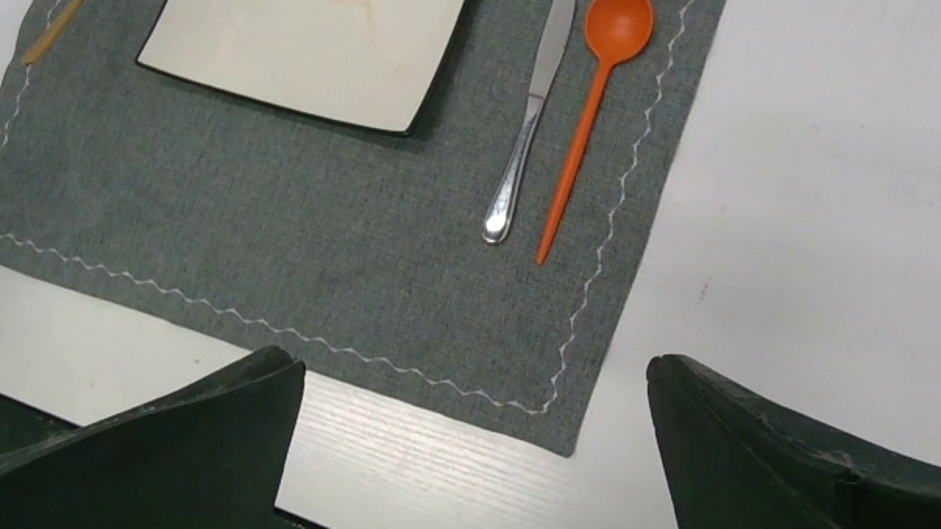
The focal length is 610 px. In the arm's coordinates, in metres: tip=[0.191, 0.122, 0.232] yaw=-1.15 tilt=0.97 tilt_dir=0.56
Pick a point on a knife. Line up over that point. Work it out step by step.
Knife: at (498, 217)
Where the gripper would land: (549, 348)
Gap right in the picture ≈ -0.032 m
Gap up in the picture ≈ 0.081 m
Picture right, in the arm's axes = (cos(yaw), sin(yaw)) = (cos(-1.15), sin(-1.15)) = (0.408, -0.913)
Picture up, in the arm's axes = (-sin(yaw), cos(yaw)) = (0.913, 0.408)
Move = gap right · picture right + gap up · picture up = -0.032 · (0.408, -0.913) + 0.081 · (0.913, 0.408) = (0.061, 0.062) m
New position = tip + move = (0.191, 0.122) + (0.061, 0.062) = (0.252, 0.184) m
Length of the move = √(0.061² + 0.062²) = 0.087 m
Lined up before the move (within 0.02 m)? 0.087 ≥ 0.02, so no
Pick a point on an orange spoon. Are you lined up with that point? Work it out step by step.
Orange spoon: at (620, 14)
Where the gripper would land: (549, 348)
Gap right in the picture ≈ 0.045 m
Gap up in the picture ≈ 0.202 m
Picture right, in the arm's axes = (cos(yaw), sin(yaw)) = (cos(-1.15), sin(-1.15)) = (0.408, -0.913)
Picture up, in the arm's axes = (-sin(yaw), cos(yaw)) = (0.913, 0.408)
Move = gap right · picture right + gap up · picture up = 0.045 · (0.408, -0.913) + 0.202 · (0.913, 0.408) = (0.203, 0.041) m
New position = tip + move = (0.191, 0.122) + (0.203, 0.041) = (0.394, 0.163) m
Length of the move = √(0.203² + 0.041²) = 0.207 m
Lined up (within 0.02 m)? 0.207 ≥ 0.02, so no
